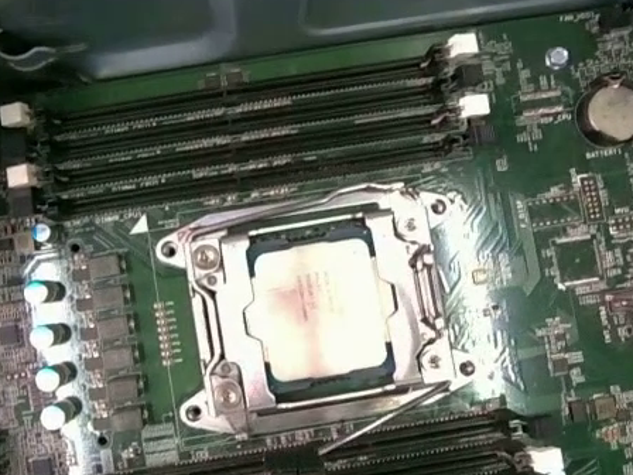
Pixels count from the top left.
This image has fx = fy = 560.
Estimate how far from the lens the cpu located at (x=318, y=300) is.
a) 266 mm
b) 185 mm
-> b
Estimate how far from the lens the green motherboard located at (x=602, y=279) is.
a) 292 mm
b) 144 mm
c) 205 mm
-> c
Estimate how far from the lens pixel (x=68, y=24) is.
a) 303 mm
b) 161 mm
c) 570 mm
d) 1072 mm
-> b
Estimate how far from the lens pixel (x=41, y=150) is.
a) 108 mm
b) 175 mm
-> b
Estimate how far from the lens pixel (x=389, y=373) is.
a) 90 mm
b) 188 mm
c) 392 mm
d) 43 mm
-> b
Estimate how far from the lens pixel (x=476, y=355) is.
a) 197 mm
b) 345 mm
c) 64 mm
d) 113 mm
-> a
